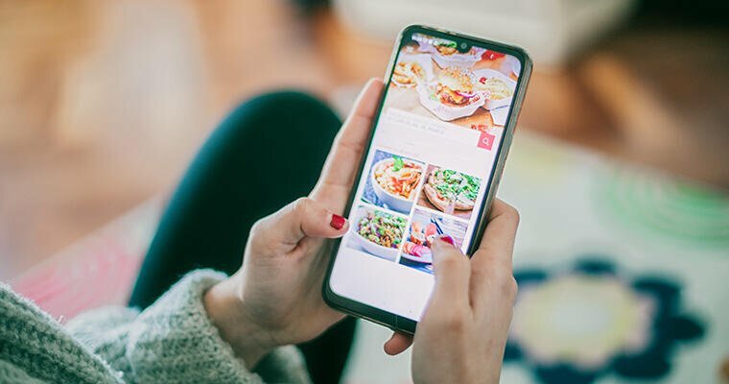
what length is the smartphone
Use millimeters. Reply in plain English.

About 153 mm.

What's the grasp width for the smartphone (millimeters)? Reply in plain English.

69 mm wide.

